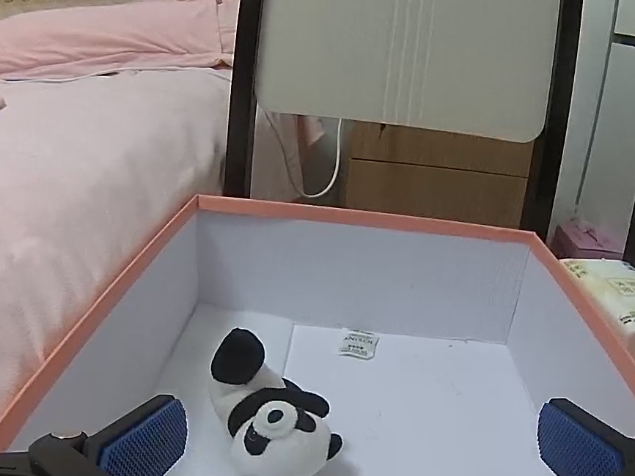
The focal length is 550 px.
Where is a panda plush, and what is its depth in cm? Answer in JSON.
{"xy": [282, 438], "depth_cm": 29.1}
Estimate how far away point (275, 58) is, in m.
0.51
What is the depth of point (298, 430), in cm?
29.6
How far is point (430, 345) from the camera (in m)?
0.49
